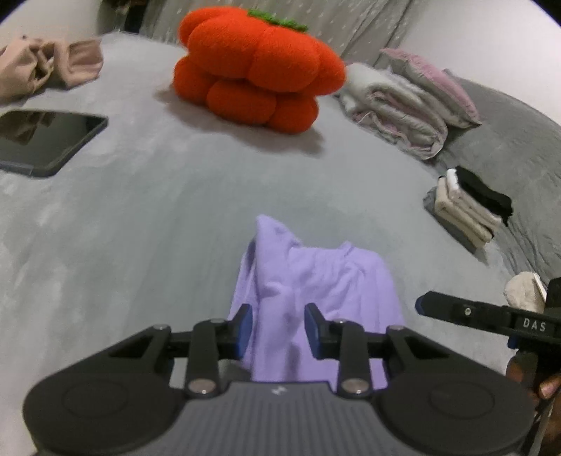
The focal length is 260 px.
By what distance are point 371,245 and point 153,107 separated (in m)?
0.458

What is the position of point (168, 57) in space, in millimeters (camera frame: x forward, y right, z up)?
(780, -443, 762)

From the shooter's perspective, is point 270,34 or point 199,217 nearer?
point 199,217

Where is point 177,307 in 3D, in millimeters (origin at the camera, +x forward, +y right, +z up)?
(187, -77, -45)

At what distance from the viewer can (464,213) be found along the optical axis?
0.558m

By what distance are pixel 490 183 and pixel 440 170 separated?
307mm

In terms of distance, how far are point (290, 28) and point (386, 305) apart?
1.688ft

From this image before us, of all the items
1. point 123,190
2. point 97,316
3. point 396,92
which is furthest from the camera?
point 396,92

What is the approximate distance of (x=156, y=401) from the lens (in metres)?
0.049

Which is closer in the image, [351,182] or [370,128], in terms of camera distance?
[351,182]

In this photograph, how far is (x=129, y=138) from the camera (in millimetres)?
311

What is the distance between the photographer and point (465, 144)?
1.023 meters

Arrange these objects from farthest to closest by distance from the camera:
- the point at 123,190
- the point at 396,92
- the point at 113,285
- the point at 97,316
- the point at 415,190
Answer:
the point at 396,92 > the point at 415,190 > the point at 123,190 > the point at 113,285 > the point at 97,316

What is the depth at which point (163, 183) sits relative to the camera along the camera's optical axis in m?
0.274

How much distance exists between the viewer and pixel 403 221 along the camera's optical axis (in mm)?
492

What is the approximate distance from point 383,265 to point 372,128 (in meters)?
0.965

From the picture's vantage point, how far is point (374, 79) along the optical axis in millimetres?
941

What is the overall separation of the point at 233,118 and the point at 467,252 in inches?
26.05

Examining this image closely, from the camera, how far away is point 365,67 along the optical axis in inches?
43.97

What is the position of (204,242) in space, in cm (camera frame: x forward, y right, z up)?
(24.2, -7.0, 0.5)

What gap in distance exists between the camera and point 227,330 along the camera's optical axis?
10.2cm

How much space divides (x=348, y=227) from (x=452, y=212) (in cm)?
40.7
